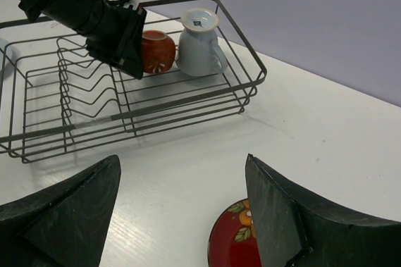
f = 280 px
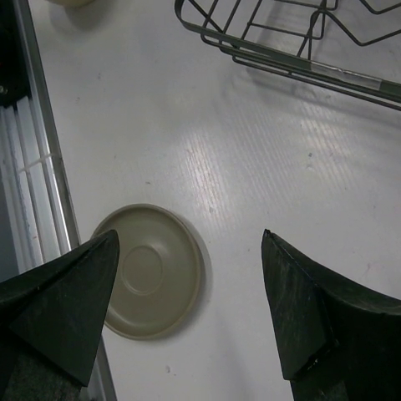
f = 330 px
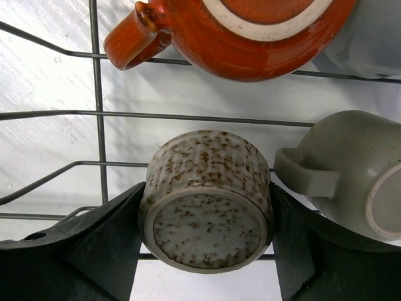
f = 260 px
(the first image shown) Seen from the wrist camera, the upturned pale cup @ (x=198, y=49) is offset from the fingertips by 16 mm to the right.
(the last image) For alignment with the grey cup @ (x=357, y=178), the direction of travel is right.
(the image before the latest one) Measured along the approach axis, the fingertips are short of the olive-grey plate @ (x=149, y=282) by 77 mm.
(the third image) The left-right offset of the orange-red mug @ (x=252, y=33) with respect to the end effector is 17 mm to the right.
